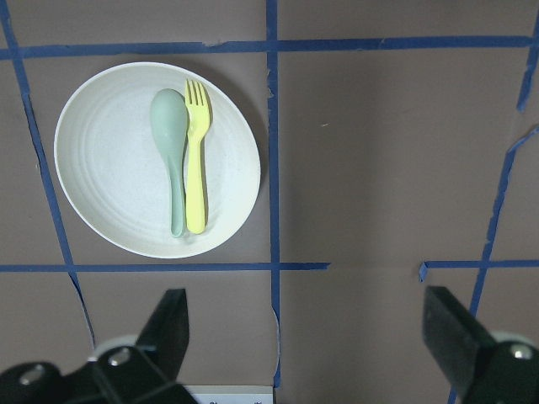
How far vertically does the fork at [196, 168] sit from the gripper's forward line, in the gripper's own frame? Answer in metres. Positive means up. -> +0.021
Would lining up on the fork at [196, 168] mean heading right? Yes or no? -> No.
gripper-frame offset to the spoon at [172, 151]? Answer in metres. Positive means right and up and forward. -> (-0.118, +0.039, +0.233)
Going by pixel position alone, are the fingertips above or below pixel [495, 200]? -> Below.
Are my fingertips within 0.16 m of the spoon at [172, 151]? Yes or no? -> No.
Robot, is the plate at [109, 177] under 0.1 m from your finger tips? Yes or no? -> No.
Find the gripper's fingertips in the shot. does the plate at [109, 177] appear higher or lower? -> Higher.
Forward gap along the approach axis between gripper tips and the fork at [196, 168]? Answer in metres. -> 0.243
